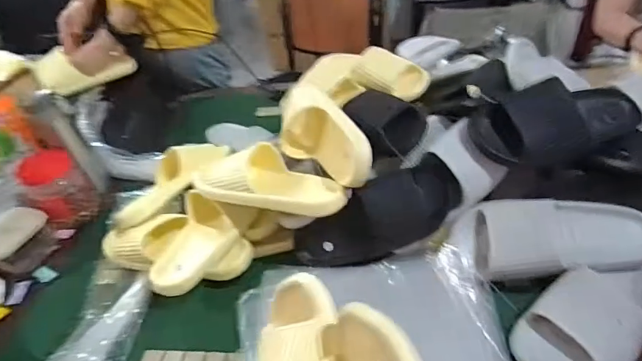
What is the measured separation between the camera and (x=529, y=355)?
494 millimetres

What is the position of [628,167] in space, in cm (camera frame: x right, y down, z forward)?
(44.3, -1.9, 57.3)

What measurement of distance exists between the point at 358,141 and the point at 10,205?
66.7 cm

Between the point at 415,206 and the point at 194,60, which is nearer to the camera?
the point at 415,206

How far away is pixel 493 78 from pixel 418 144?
204 mm

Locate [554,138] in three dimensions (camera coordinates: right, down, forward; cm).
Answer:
(35.3, -6.4, 60.8)

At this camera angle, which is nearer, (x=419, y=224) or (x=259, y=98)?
(x=419, y=224)

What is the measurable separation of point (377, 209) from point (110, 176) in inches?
22.96

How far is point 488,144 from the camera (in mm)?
577

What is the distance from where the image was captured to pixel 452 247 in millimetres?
583

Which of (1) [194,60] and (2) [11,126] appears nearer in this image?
(2) [11,126]

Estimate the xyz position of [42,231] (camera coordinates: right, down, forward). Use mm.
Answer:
(-497, 91, 772)

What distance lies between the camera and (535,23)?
1.211 metres

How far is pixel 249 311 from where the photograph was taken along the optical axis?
1.912ft

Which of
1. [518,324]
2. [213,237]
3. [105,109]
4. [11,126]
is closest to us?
[518,324]

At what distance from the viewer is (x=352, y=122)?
0.583 metres

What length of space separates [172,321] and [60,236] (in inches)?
13.15

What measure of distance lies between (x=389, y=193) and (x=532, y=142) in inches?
9.71

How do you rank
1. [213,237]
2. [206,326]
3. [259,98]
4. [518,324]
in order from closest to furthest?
[518,324]
[206,326]
[213,237]
[259,98]

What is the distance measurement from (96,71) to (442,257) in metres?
0.950

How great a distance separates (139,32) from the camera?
105.9 centimetres

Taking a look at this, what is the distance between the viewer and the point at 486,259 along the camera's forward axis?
1.884ft

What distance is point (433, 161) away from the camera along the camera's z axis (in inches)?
23.66
